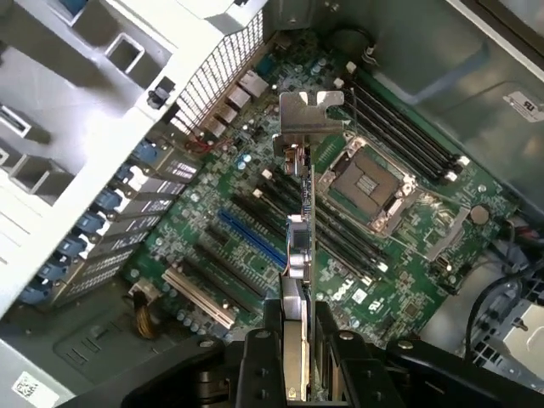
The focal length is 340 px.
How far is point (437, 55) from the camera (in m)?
0.26
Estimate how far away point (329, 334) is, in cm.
11.0
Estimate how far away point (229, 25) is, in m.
0.20
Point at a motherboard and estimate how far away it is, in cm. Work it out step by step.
Pixel: (409, 212)
Edge pixels: (205, 148), (433, 312)
Size in the image = sqrt((433 - 205)^2 + (312 - 148)^2) = 281 px
Physical size ≈ 29.0 cm
Distance = focal length * physical size / size in the image = 340 * 29.0 / 281 = 35.1 cm
